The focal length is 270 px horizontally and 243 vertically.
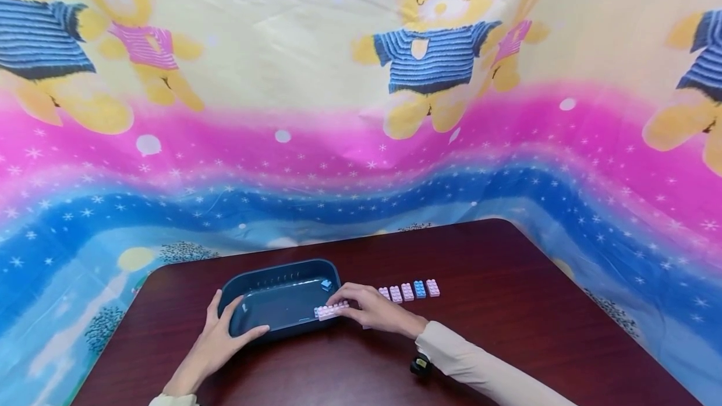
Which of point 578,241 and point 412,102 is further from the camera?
point 578,241

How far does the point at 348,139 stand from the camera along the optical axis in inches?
19.98

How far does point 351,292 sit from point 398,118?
1.161 ft

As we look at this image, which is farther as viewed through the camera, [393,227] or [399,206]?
[393,227]

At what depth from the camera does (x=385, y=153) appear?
1.761ft

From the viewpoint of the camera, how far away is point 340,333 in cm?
54.3

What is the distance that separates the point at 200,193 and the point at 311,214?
0.242 m

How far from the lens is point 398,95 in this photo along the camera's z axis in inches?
18.77

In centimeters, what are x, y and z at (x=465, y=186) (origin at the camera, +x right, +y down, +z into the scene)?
(27.7, -4.9, 73.1)

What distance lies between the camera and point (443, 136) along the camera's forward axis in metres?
0.559

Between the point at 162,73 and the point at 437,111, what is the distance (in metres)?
0.460

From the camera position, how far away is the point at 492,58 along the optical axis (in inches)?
18.59

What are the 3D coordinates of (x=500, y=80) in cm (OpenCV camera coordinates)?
(28.8, -28.1, 56.9)

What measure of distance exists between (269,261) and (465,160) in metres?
0.611

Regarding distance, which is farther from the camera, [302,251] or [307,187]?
[302,251]

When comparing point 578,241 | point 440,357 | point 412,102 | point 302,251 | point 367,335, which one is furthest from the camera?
point 302,251

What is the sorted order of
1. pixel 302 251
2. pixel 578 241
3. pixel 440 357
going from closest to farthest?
pixel 440 357
pixel 578 241
pixel 302 251

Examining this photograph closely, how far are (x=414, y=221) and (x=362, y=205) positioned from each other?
0.703ft

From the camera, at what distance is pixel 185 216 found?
588mm

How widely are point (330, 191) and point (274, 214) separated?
0.559 feet

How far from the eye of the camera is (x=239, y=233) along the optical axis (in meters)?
0.673

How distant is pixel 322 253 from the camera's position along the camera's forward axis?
2.406 ft

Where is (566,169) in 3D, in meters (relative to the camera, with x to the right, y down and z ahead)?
(0.479, -0.088, 0.648)
